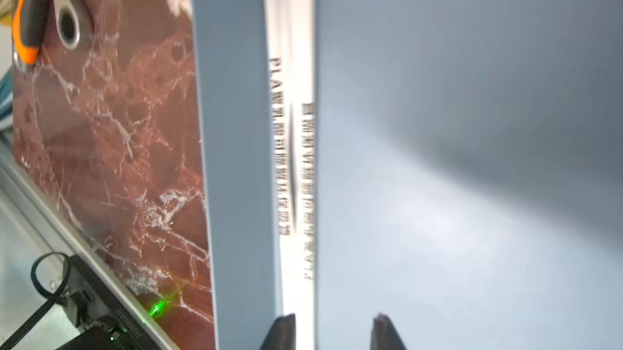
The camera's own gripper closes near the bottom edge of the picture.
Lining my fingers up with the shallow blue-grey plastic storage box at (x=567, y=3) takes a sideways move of 7.8 cm right.
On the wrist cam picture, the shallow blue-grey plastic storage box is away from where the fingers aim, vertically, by 7.7 cm up.
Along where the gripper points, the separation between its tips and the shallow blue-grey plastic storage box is 5.7 cm.
